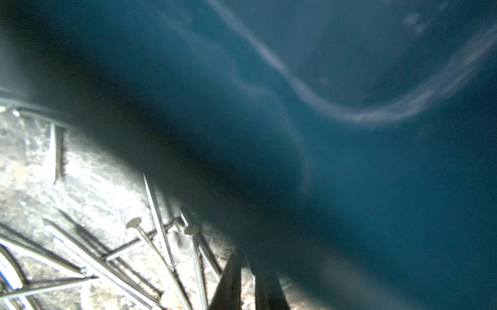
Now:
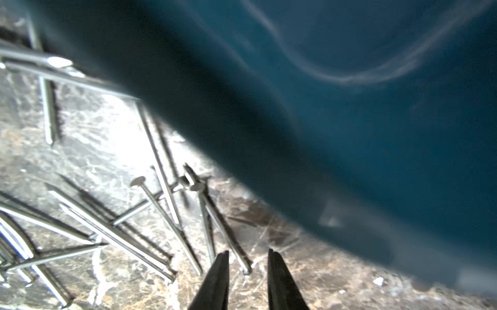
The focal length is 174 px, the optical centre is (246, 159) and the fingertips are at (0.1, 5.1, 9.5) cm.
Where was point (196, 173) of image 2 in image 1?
[191, 214]
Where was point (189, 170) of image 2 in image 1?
[184, 211]
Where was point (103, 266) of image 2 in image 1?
[92, 299]
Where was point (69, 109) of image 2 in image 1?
[74, 151]
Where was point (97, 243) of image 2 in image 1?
[88, 276]
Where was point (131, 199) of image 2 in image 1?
[126, 235]
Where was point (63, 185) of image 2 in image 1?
[61, 219]
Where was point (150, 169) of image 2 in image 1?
[146, 208]
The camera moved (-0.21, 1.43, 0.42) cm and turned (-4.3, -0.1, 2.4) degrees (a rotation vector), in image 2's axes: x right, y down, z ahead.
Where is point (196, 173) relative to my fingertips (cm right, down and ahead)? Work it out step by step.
Same point in image 1: (191, 214)
Lens distortion: small, but non-square pixels can throw off triangulation
Estimated depth ≈ 8.7 cm
Right of the camera = (x - centre x) · depth / focal length = (196 - 246) · 8.7 / 174 = -2.5 cm
Down from the camera = (y - centre y) · depth / focal length = (173 - 159) · 8.7 / 174 = 0.7 cm
From the fingertips = (right, down, depth) - fingertips = (-2.5, 0.7, 8.7) - (0.1, 5.1, 9.5) = (-2.6, -4.4, -0.8) cm
Between the fingers? no
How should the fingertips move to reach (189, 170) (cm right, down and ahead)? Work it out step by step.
Same point in image 1: (184, 211)
Lens distortion: small, but non-square pixels can throw off triangulation
Estimated depth ≈ 8.6 cm
Right of the camera = (x - centre x) · depth / focal length = (189 - 246) · 8.6 / 174 = -2.8 cm
Down from the camera = (y - centre y) · depth / focal length = (170 - 159) · 8.6 / 174 = 0.5 cm
From the fingertips = (right, down, depth) - fingertips = (-2.8, 0.5, 8.6) - (0.1, 5.1, 9.5) = (-2.9, -4.6, -0.9) cm
Between the fingers? no
